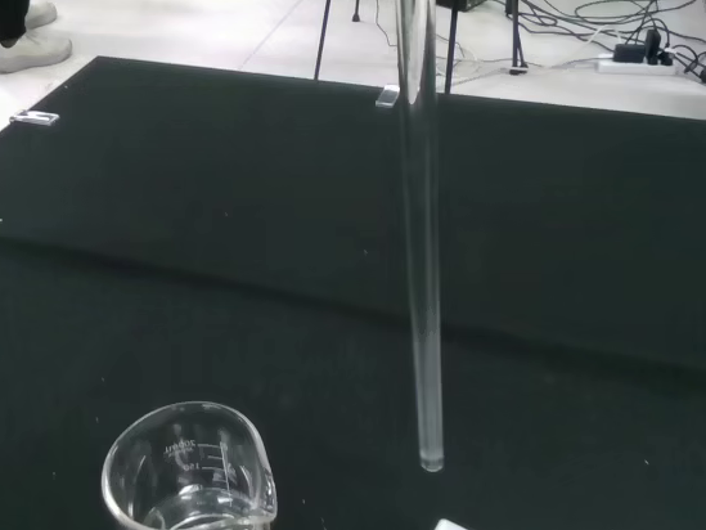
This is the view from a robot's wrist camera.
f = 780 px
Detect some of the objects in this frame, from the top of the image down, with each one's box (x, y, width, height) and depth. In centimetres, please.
- black power adapter: [612, 28, 59, 38]; 253.4 cm
- white power strip: [597, 59, 79, 17]; 251.9 cm

